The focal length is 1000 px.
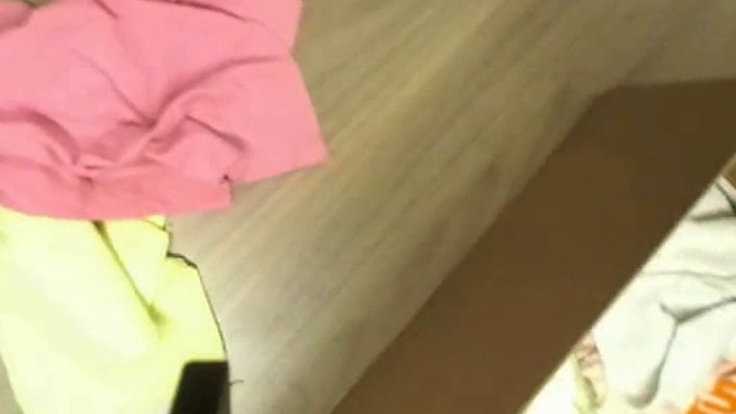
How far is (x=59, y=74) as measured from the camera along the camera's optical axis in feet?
2.25

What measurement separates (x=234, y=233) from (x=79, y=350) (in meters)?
0.15

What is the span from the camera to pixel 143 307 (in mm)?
714

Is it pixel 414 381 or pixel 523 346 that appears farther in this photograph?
pixel 414 381

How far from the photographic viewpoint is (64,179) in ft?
2.27

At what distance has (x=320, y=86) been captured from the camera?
752 mm

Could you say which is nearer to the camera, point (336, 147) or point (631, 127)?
point (631, 127)

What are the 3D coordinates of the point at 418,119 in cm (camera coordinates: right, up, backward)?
(3.7, 6.6, -76.6)

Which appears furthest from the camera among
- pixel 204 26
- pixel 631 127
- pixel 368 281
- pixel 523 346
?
pixel 368 281

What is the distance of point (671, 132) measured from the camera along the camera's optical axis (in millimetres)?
607

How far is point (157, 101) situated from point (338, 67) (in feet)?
0.45

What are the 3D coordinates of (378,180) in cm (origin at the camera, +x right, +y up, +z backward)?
(0.7, 2.0, -76.6)

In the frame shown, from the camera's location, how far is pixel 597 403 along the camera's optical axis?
2.418 ft

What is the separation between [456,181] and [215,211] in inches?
7.33

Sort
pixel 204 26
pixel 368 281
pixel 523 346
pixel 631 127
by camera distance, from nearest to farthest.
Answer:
pixel 523 346 → pixel 631 127 → pixel 204 26 → pixel 368 281

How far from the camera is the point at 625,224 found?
57.4 centimetres

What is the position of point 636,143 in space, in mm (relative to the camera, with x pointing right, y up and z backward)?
(169, 40, -648)

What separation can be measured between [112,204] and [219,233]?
85mm

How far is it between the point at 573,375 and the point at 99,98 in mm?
395

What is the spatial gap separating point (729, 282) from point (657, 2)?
8.67 inches

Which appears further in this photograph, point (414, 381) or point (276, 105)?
point (276, 105)

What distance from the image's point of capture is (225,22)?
72.2 cm

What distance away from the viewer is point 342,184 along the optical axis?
76.3 centimetres
